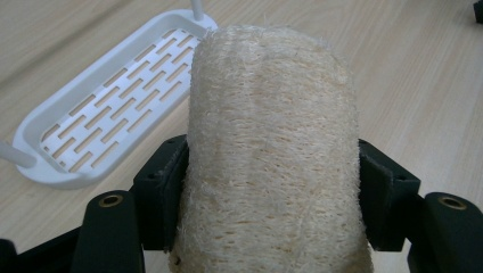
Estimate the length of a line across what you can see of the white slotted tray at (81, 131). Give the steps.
Actual span ≈ 16.3 cm
Edge pixels: (26, 177), (216, 25)
Span in the image = √((216 − 26)² + (177 − 25)²) = 243 px
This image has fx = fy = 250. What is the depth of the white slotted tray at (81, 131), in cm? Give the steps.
Distance from the camera = focal length × actual span ÷ span in the image = 250 × 16.3 ÷ 243 = 16.8 cm
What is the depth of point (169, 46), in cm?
20.7
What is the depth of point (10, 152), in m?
0.132
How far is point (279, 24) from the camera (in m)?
0.218
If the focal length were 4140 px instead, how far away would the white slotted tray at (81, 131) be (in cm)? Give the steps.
Distance from the camera = focal length × actual span ÷ span in the image = 4140 × 16.3 ÷ 243 = 277.7 cm
